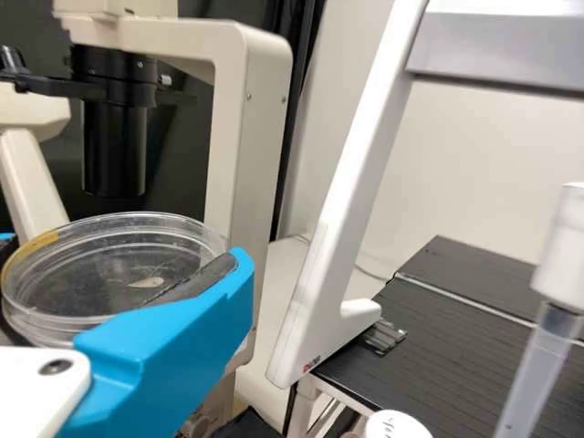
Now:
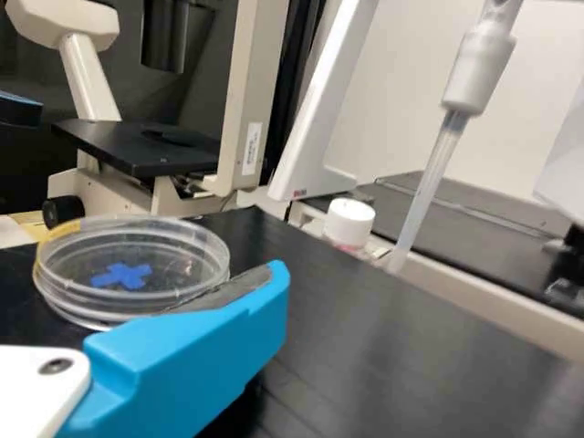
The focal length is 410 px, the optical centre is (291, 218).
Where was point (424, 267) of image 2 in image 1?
out of view
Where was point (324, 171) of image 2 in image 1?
[344, 318]
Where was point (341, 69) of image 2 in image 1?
[361, 199]
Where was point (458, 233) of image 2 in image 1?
hidden
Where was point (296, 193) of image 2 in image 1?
[306, 368]
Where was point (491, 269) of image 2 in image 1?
out of view
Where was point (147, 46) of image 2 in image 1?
[92, 169]
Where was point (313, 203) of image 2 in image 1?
[332, 372]
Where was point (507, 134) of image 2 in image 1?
[527, 185]
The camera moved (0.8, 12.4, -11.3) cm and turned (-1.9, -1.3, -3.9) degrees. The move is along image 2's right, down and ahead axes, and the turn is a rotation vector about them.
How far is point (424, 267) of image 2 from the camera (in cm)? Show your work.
Same point in image 1: out of view, so can't triangulate
Depth by eye: about 35.5 cm
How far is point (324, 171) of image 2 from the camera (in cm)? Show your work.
Same point in image 1: (344, 318)
Lens distortion: small
Without the rotation = (344, 318) rotated by (1.9, 1.3, 3.9) degrees = (347, 308)
Shift in y = 308 - 171 = 137 px
Pixels from centre = 308 - 218 = 90 px
Depth = (focal length * move down - pixels from centre * move ahead) / shift = (410 * 12.4 - 90 * (-11.3)) / 137 = (5084 - (-1017)) / 137 = 6101 / 137 = 44.5 cm
